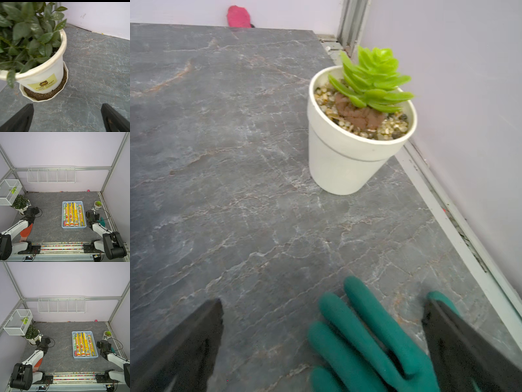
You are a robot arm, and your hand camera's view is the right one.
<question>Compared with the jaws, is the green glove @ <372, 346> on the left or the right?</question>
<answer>The green glove @ <372, 346> is positioned to the gripper's right.</answer>
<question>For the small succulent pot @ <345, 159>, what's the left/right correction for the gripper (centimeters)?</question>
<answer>Laterally, the small succulent pot @ <345, 159> lies away from the gripper tips by 1.9 cm to the right.</answer>
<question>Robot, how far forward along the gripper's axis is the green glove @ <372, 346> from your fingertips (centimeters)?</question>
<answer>Along the tool axis, the green glove @ <372, 346> sits beyond the tool tip by 2.5 cm.</answer>
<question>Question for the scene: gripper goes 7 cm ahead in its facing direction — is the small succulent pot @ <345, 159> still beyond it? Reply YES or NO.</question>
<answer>YES</answer>
